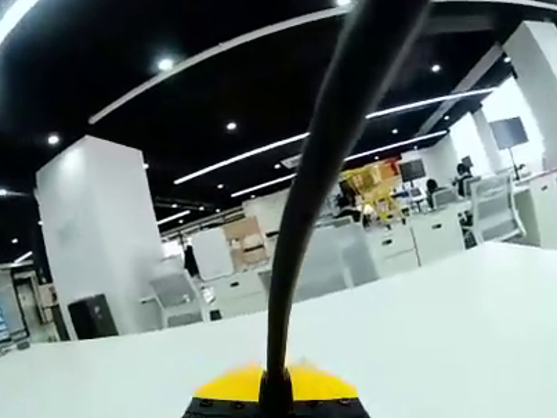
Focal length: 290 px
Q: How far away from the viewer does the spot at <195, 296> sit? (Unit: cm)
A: 223.8 centimeters
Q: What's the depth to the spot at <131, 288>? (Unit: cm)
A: 261.9 centimeters
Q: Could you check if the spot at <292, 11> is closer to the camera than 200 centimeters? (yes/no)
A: no
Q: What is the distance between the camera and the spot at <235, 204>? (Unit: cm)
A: 520.1 centimeters
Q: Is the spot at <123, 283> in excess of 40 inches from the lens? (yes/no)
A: yes
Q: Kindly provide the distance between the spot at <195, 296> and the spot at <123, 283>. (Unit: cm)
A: 89.9 centimeters
